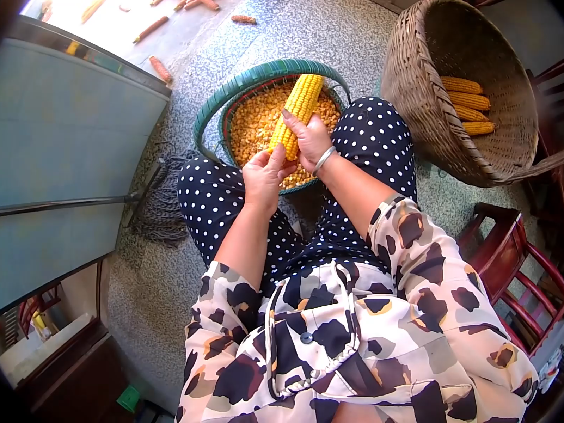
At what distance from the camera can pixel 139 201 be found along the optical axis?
28.44 inches

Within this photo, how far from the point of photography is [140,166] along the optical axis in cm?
74.5

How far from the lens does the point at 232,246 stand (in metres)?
0.306

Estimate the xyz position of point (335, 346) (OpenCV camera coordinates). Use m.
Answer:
(0.047, 0.124, 0.168)

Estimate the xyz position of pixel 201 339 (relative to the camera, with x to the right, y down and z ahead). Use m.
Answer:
(-0.104, 0.165, 0.230)

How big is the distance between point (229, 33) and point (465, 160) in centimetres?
89.1

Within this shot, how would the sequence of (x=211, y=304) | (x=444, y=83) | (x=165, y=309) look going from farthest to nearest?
(x=165, y=309) > (x=444, y=83) > (x=211, y=304)

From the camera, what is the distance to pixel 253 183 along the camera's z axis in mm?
332

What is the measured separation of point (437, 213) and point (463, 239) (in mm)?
191

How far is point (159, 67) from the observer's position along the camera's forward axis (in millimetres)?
651

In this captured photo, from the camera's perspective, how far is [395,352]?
12.7cm

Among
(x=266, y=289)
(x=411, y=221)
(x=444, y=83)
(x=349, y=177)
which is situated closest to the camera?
(x=411, y=221)

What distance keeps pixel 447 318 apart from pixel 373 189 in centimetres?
19.3

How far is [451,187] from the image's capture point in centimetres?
65.9

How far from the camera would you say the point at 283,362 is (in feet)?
0.544

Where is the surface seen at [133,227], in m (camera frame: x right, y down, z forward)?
(-0.630, 0.072, 0.766)

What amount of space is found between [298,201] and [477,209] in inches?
31.08

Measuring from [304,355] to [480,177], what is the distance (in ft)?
1.493

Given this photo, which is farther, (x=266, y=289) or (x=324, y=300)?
(x=266, y=289)

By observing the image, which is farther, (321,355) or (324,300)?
(324,300)

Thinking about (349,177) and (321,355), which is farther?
(349,177)

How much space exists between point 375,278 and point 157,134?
0.854m

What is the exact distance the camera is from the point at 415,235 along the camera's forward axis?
23.3cm
